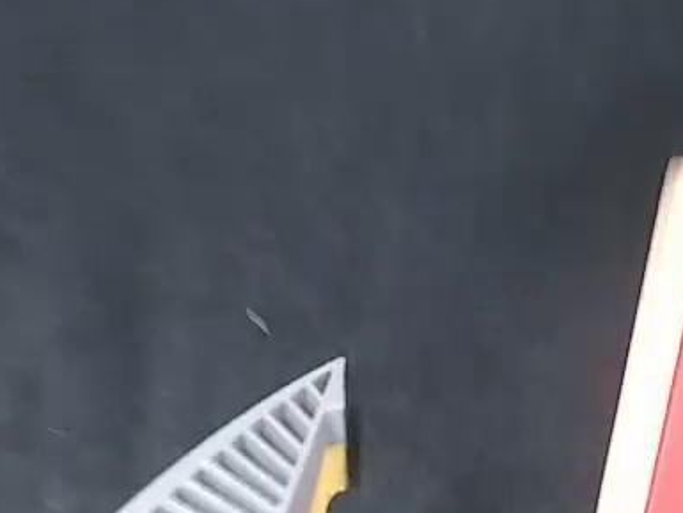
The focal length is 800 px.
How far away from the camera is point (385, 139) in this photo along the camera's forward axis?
0.672 feet

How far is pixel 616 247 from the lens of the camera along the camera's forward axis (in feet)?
0.67

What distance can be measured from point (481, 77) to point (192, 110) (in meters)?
0.07

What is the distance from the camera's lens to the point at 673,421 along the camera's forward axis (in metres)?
0.21

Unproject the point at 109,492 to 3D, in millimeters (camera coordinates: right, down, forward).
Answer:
(-62, 63, 220)

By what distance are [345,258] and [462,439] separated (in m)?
0.06

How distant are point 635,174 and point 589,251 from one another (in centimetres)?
2.3

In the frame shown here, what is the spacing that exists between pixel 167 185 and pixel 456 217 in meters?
0.07

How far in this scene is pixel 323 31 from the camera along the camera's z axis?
20.2cm

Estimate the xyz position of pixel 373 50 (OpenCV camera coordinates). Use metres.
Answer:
(0.008, -0.051, 0.202)

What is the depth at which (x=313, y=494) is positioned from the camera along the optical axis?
105 millimetres

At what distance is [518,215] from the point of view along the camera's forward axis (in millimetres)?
205

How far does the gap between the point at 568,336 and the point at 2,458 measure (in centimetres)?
15.3

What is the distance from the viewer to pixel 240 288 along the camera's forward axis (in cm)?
21.2

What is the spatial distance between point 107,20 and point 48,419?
10.4 cm

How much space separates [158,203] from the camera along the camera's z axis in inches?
8.30

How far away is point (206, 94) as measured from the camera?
8.12 inches

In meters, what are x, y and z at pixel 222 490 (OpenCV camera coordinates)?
(-0.014, 0.028, 0.099)
